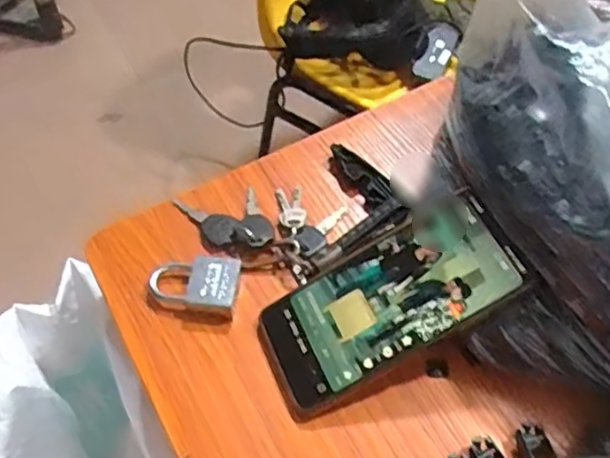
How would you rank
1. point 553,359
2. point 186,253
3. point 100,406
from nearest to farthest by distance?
point 553,359 → point 186,253 → point 100,406

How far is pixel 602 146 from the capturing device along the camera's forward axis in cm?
34.1

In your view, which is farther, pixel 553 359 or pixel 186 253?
pixel 186 253

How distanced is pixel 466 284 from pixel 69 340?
1.107ft

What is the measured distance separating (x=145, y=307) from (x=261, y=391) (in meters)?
0.10

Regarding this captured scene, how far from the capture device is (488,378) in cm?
41.8

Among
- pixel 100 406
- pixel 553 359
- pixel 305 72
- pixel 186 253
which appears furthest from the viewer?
pixel 305 72

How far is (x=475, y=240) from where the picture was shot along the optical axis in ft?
1.31

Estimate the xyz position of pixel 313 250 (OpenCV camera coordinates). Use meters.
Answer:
(0.006, 0.015, 0.459)

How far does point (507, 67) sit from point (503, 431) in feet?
0.74

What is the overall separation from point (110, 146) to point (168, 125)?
139 mm

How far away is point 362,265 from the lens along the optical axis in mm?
420

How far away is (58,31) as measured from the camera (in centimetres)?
155.9

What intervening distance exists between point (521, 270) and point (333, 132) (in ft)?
0.71

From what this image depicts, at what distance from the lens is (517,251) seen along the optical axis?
383 millimetres

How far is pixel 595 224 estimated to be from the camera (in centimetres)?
34.7

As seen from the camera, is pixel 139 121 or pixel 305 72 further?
pixel 139 121

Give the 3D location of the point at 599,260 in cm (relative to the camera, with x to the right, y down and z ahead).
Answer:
(16.0, 1.7, 35.1)

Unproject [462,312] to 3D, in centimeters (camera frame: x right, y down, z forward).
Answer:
(9.4, 5.0, 38.4)

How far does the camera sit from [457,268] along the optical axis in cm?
39.6

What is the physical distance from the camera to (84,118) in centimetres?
138.0
